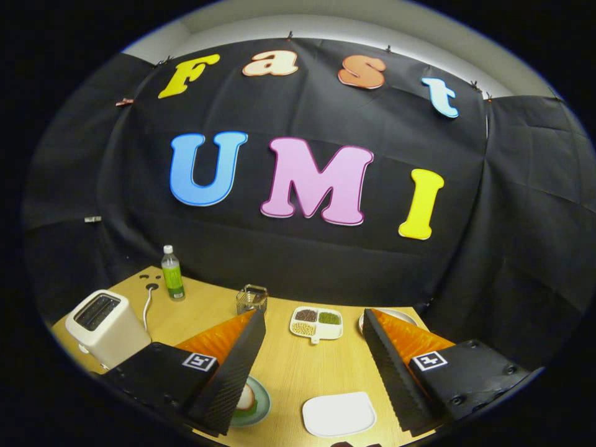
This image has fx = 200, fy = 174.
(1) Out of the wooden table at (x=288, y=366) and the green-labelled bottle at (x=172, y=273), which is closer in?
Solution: wooden table
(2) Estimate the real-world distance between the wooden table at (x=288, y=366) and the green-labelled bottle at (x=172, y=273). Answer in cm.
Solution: 46.5
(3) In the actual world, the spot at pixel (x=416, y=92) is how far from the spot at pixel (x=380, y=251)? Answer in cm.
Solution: 81.8
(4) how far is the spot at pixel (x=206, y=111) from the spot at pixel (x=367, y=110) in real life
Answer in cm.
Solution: 63.0
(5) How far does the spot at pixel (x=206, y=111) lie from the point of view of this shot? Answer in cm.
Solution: 64.1
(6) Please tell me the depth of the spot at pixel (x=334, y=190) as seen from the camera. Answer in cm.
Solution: 68.0
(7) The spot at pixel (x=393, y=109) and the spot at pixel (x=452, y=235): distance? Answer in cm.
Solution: 66.3
